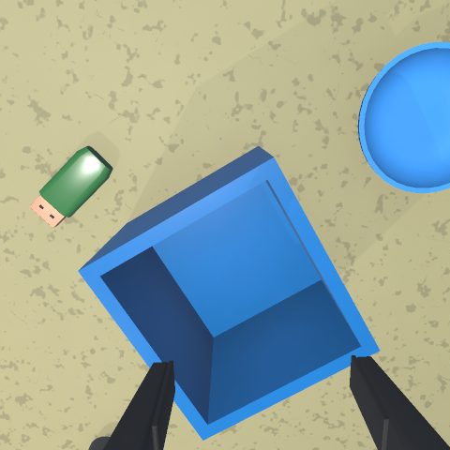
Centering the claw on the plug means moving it 0.108 metres left and 0.058 metres up.
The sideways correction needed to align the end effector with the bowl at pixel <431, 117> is 0.110 metres right.
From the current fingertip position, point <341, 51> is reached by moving 0.054 metres right, 0.135 metres up and 0.115 metres forward.
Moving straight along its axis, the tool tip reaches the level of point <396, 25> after 0.115 metres.
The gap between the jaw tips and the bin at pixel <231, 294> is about 0.113 metres.
